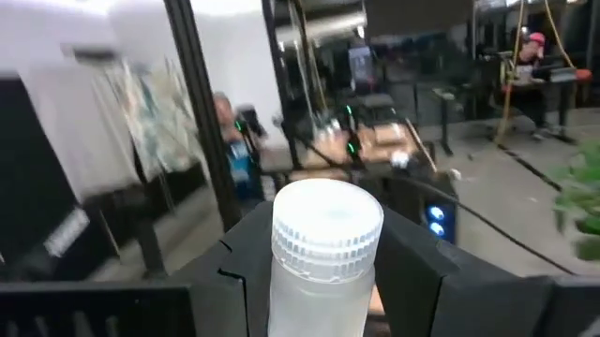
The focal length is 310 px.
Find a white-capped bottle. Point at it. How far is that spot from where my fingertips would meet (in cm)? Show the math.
Where the fingertips would meet: pixel (327, 219), depth: about 10.9 cm
White-capped bottle: pixel (323, 257), depth: about 8.1 cm
Ahead = object depth - fingertip depth = 8.1 - 10.9 = -2.8 cm
Right of the fingertips: about -0.4 cm
Down from the fingertips: about 0.5 cm
Distance = sqrt(ahead^2 + right^2 + down^2) = sqrt((-2.8)^2 + (-0.4)^2 + 0.5^2) = 2.9 cm
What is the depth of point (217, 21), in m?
3.143
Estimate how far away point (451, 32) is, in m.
3.576
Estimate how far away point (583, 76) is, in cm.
323.9
